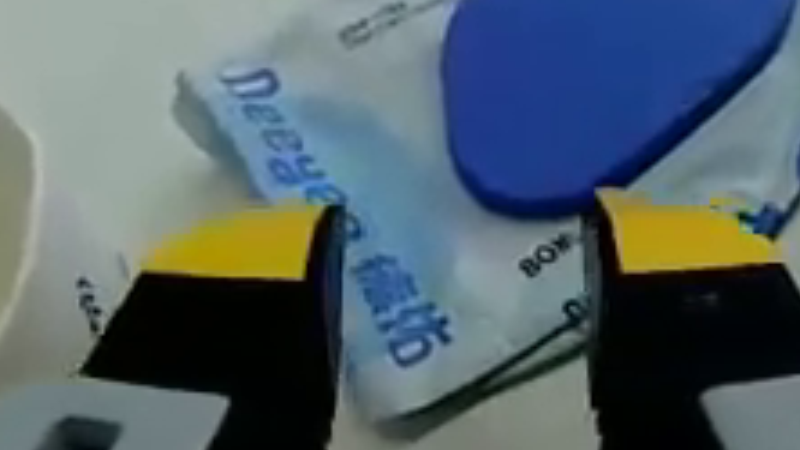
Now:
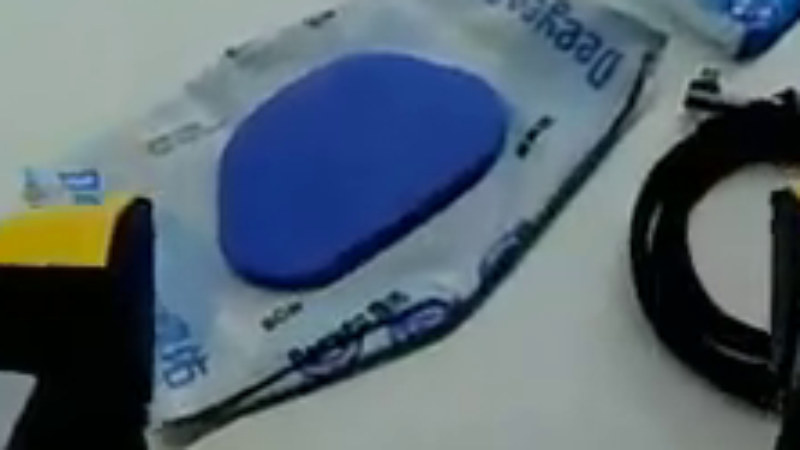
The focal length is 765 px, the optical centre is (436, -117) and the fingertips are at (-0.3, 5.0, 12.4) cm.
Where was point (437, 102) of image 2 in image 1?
out of view
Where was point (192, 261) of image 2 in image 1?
[413, 187]
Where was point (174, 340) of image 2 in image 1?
[397, 301]
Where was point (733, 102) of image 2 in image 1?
out of view
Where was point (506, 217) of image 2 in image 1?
out of view
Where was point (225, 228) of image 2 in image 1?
[456, 138]
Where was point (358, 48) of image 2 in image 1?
out of view
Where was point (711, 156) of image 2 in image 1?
out of view
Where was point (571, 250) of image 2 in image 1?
out of view
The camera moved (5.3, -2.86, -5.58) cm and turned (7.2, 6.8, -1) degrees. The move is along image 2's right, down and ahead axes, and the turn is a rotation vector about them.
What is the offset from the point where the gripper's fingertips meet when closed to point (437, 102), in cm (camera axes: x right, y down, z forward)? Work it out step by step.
In image 1: out of view, so can't triangulate
Depth ≈ 26.8 cm
Right of the camera ≈ 0.1 cm
Down from the camera ≈ 7.9 cm
Offset = (right, down, depth) − fingertips = (0.1, 7.9, 26.8) − (-0.3, 5.0, 12.4) = (0.4, 2.9, 14.4) cm
Between the fingers? no
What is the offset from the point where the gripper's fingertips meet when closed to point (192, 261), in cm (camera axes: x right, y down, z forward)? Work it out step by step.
In image 1: (413, 187)
Lens distortion: too large to triangulate
Depth ≈ 22.2 cm
Right of the camera ≈ -8.1 cm
Down from the camera ≈ 12.5 cm
Offset = (right, down, depth) − fingertips = (-8.1, 12.5, 22.2) − (-0.3, 5.0, 12.4) = (-7.8, 7.5, 9.8) cm
Between the fingers? no
